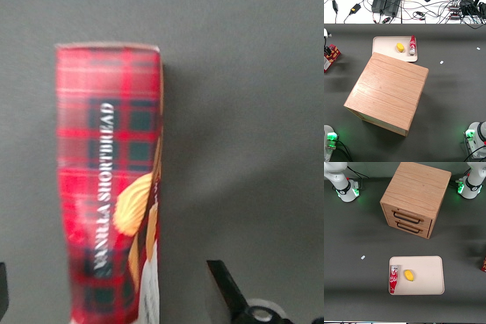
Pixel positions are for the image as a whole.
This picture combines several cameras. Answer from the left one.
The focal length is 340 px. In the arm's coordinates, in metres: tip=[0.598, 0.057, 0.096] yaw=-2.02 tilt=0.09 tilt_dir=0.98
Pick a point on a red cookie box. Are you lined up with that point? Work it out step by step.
Red cookie box: pixel (109, 185)
Where the gripper would land: (103, 263)
Error right in the image ≈ 0.007 m
Error up in the image ≈ 0.046 m
Image right, in the arm's axes = (cos(yaw), sin(yaw)) = (cos(-2.02), sin(-2.02)) = (-0.434, -0.901)
Image up, in the arm's axes = (-sin(yaw), cos(yaw)) = (0.901, -0.434)
Move = error right × image right + error up × image up = 0.007 × (-0.434, -0.901) + 0.046 × (0.901, -0.434) = (0.038, -0.026) m
New position = tip + move = (0.598, 0.057) + (0.038, -0.026) = (0.636, 0.031) m
Length of the move = √(0.038² + (-0.026)²) = 0.046 m
Lined up (within 0.02 m)? 0.046 ≥ 0.02, so no
